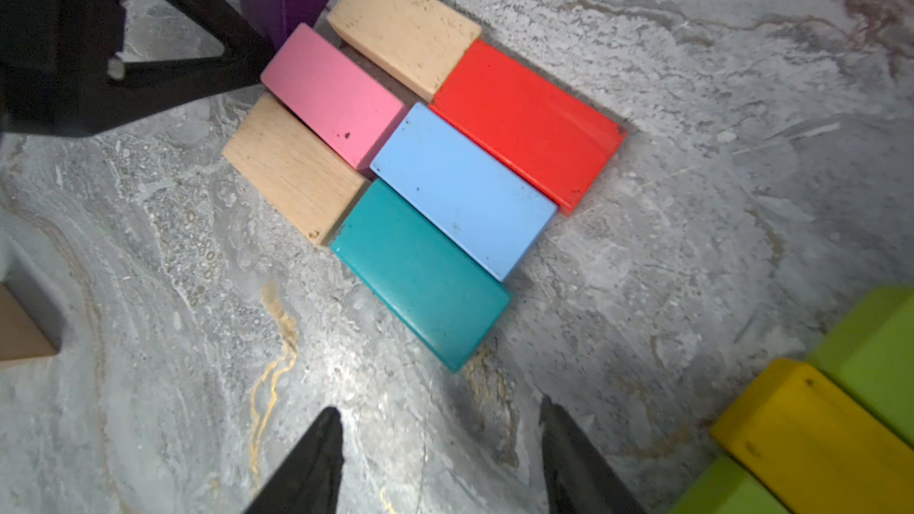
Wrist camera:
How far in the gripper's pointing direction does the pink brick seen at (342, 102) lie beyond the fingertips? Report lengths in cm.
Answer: 8.2 cm.
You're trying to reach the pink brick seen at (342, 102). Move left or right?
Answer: Left.
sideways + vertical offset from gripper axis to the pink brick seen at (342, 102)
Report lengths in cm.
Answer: 3.9 cm to the left; 5.8 cm up.
